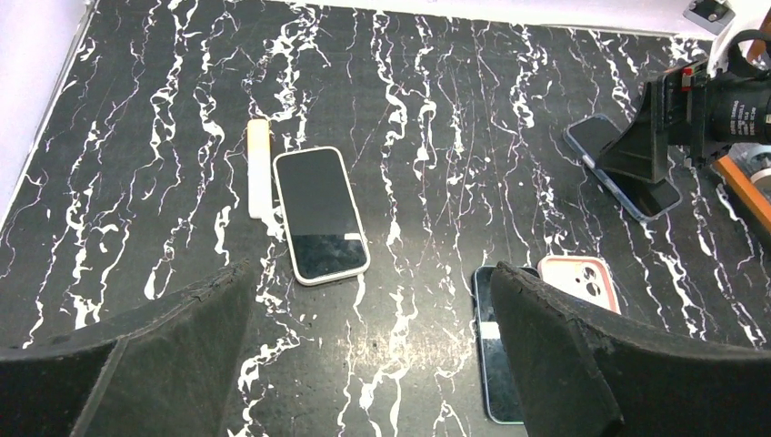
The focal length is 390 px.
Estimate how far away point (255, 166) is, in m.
0.418
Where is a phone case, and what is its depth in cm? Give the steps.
Pixel: (574, 273)
Edge pixels: (542, 259), (613, 288)
Apparent span = √((613 - 542)² + (288 - 259)²) = 77 px
Real span ≈ 7.9 cm
Depth = focal length · real span / apparent span = 390 · 7.9 / 77 = 40.0 cm
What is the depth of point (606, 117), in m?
0.523
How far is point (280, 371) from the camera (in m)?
0.349
